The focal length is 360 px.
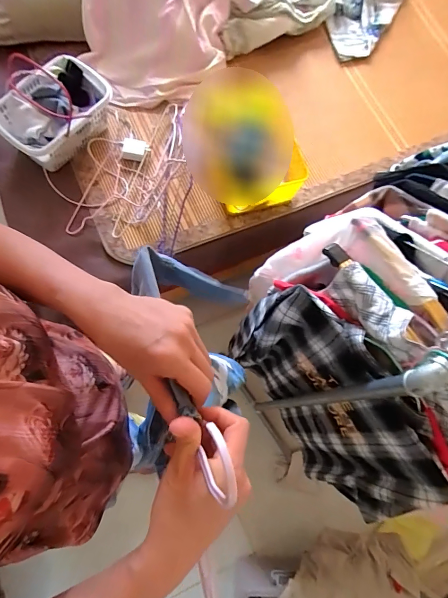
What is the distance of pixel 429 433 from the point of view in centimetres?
47.4

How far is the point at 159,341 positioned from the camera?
275mm

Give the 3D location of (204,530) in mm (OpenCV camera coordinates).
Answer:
(-14, 171, 256)

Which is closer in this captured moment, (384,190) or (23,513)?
(23,513)

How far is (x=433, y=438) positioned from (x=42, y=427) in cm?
48.3

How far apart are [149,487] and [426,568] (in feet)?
2.996

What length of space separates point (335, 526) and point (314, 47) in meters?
1.539

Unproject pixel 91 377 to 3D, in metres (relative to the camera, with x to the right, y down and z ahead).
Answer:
(-0.167, 0.100, 0.439)

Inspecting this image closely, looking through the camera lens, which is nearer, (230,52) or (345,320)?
(345,320)

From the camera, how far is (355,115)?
1097 millimetres

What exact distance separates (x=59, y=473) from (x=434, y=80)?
1.463 m

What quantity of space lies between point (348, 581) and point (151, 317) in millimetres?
966

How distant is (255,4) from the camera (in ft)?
3.538

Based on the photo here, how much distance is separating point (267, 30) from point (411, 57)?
18.36 inches

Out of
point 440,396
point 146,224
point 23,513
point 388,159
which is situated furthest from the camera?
point 388,159

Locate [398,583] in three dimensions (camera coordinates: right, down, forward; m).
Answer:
(0.438, 0.719, 0.886)

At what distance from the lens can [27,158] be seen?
94.5 centimetres

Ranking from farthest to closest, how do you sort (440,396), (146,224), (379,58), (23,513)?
(379,58) → (146,224) → (440,396) → (23,513)

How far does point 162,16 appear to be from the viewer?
0.983m

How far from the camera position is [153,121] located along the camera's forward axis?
104.6cm

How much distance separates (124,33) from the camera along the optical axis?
1.013 meters

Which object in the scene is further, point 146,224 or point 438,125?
point 438,125

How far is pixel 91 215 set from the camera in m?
0.940
